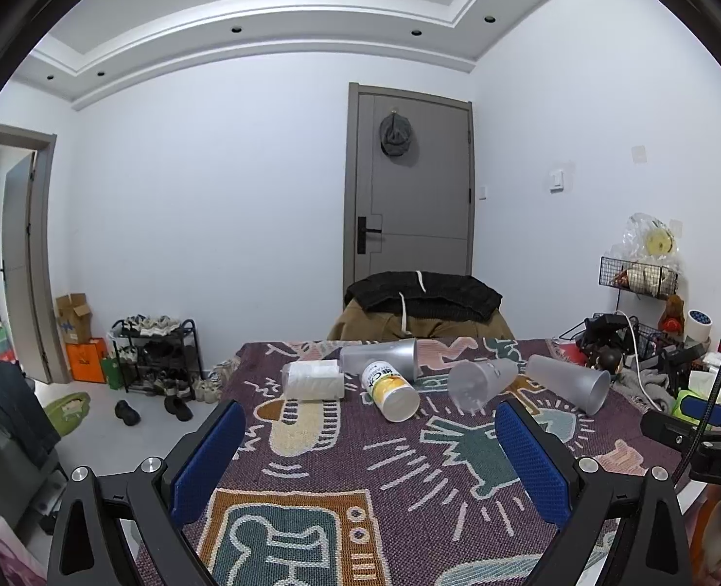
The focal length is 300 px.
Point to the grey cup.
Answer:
(379, 357)

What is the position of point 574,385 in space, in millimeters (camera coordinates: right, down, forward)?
(384, 161, 418)

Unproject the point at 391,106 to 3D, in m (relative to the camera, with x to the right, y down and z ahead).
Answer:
(0.195, -1.254, 1.719)

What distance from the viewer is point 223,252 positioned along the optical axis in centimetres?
176.1

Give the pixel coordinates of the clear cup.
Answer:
(482, 381)

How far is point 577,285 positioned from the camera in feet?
3.325

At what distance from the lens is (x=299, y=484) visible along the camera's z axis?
0.294 metres

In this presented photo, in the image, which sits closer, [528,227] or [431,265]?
[528,227]

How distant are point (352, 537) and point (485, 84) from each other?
2.289 metres

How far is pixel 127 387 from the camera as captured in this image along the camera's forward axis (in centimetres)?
159.5

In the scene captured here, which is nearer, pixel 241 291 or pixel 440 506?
pixel 440 506

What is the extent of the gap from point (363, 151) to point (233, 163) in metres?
0.833

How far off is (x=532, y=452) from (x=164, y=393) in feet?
7.194

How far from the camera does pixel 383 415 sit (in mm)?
452

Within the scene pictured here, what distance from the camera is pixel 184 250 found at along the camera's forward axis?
1.714 meters

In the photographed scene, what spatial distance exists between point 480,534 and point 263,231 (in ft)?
6.027

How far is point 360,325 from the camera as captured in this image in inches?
34.86

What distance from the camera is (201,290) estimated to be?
5.837 feet

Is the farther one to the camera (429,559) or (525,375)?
(525,375)

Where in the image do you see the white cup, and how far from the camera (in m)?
(314, 378), 0.474 m

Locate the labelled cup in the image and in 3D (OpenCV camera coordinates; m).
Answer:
[390, 388], at (0.045, 0.142, 0.429)
